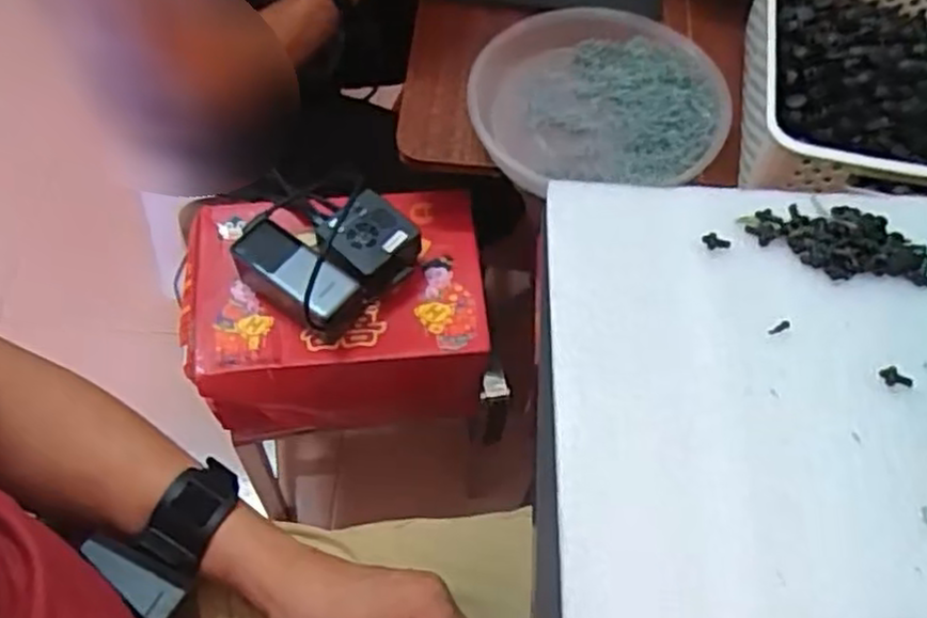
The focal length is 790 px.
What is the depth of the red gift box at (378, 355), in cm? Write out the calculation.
Edge pixels: (179, 316), (488, 316)
True size ~ 32.9 cm
Size in the image = 488 - 179 = 309 px
Distance = focal length * true size / size in the image = 790 * 32.9 / 309 = 84.1 cm
